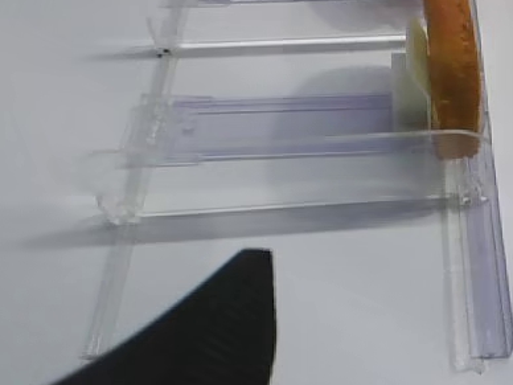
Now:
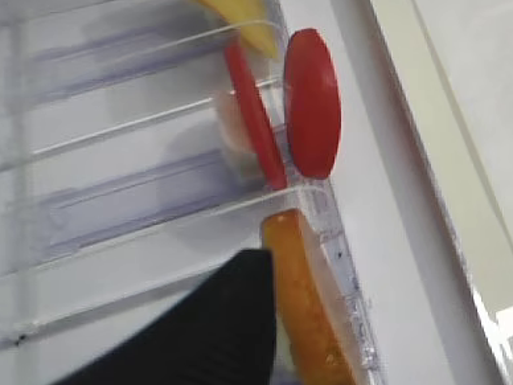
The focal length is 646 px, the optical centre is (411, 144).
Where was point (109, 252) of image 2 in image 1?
[254, 10]
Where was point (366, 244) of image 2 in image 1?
[491, 55]
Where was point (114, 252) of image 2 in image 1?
[259, 11]
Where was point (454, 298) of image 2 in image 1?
out of view
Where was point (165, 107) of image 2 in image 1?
out of view
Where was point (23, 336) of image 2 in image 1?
[163, 54]
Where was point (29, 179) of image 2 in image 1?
out of view
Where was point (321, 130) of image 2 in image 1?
out of view
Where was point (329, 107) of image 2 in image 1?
out of view
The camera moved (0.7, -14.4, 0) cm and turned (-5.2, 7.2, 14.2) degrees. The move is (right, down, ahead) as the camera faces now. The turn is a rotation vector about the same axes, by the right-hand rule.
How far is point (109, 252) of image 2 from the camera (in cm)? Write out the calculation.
Same point in image 1: (254, 10)
Lens distortion: small
With the camera's turn undone = (254, 10) rotated by (5.2, -7.2, -14.2) degrees = (123, -3)
Shift in y = -3 - 252 = -255 px
Pixels from centre = -3 - 144 = -147 px
Depth = (focal length × move down - pixels from centre × move ahead) / shift = (646 × (-14.4) - (-147) × 0) / (-255) = (-9302.4 - 0) / (-255) = -9302.4 / (-255) = 36.5 cm
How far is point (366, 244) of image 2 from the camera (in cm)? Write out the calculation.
Same point in image 1: (491, 55)
Lens distortion: small
With the camera's turn undone = (491, 55) rotated by (5.2, -7.2, -14.2) degrees = (379, -12)
Shift in y = -12 - 244 = -256 px
Pixels from centre = -12 - 144 = -156 px
Depth = (focal length × move down - pixels from centre × move ahead) / shift = (646 × (-14.4) - (-156) × 0) / (-256) = (-9302.4 - 0) / (-256) = -9302.4 / (-256) = 36.3 cm
